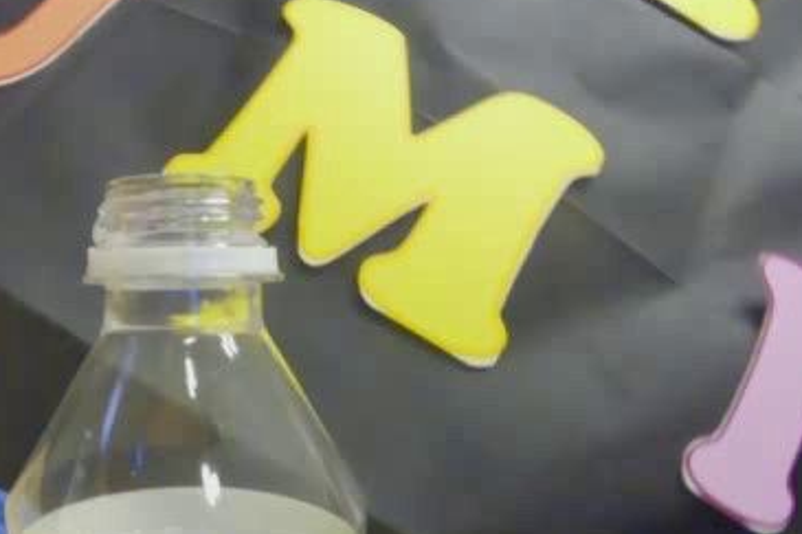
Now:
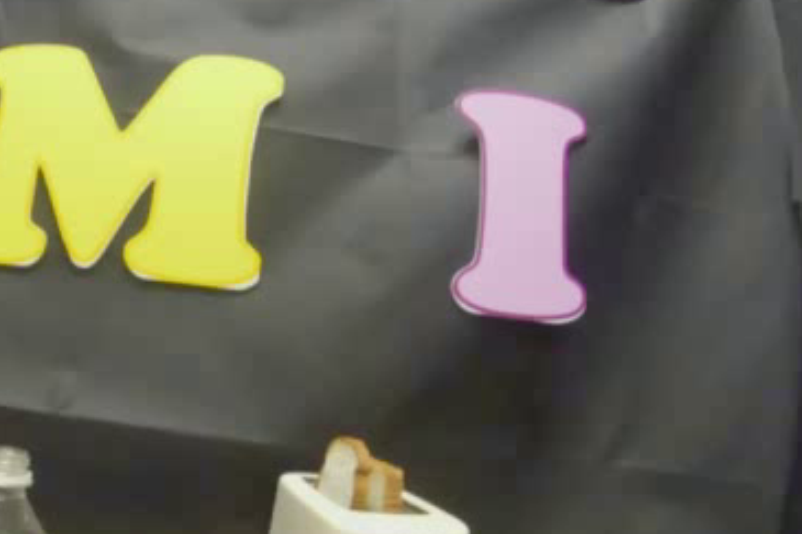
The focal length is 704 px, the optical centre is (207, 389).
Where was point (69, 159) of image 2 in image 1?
[343, 140]
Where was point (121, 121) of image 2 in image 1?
[417, 125]
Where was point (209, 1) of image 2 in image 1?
[549, 44]
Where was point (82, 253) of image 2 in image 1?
[314, 248]
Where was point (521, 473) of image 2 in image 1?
out of view
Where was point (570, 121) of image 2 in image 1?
out of view
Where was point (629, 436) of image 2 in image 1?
out of view
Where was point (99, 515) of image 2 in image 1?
out of view
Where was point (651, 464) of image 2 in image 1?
out of view
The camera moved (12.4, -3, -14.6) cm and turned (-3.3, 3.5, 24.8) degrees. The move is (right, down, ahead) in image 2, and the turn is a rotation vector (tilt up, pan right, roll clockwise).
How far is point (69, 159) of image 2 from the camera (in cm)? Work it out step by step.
Match in image 1: (343, 140)
Lens distortion: too large to triangulate
Depth by eye ≈ 77.1 cm
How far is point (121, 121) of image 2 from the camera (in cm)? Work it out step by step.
Match in image 1: (417, 125)
Lens distortion: too large to triangulate
Depth by eye ≈ 77.3 cm
